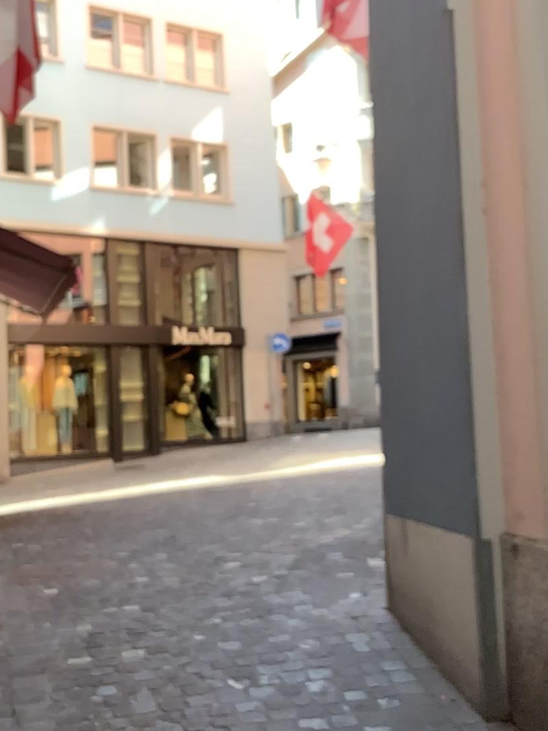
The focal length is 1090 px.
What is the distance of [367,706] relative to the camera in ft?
12.6

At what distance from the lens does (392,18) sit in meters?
4.33

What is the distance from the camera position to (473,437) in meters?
3.88

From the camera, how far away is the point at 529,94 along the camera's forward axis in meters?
3.48

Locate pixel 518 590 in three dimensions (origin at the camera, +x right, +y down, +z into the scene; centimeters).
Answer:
(80, 73, 365)

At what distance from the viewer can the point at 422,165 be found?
4240 millimetres

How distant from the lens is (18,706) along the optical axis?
3.87 metres

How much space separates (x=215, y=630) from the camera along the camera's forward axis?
469 cm

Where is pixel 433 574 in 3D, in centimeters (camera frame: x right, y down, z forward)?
(61, 81, 431)

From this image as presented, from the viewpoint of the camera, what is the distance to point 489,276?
12.6ft

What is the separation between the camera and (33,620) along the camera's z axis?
15.9 feet
